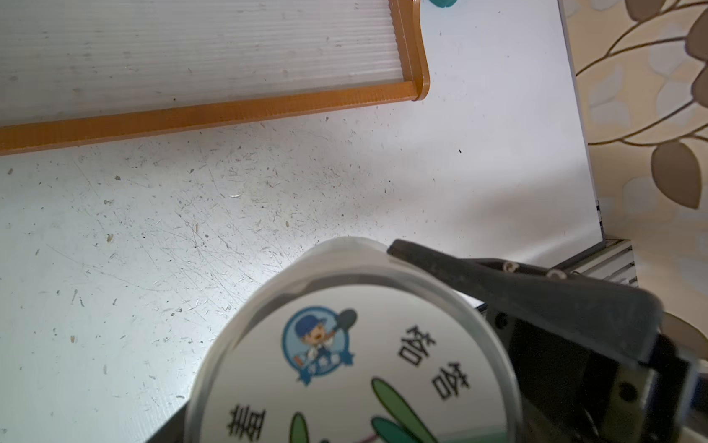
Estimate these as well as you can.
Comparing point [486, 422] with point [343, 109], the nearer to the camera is point [486, 422].
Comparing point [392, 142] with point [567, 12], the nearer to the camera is point [392, 142].
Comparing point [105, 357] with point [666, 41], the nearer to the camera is point [105, 357].
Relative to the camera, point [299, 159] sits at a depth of 0.338 m.
